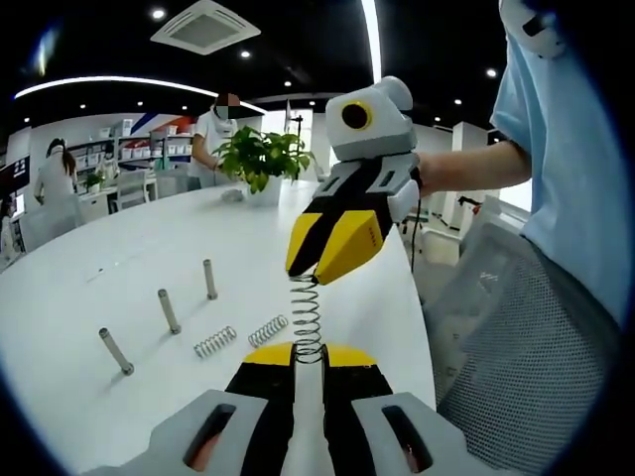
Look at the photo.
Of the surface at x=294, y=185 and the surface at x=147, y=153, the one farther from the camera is the surface at x=147, y=153.
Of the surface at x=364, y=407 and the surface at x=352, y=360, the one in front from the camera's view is the surface at x=364, y=407.
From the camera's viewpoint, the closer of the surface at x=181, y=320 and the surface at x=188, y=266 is the surface at x=181, y=320.
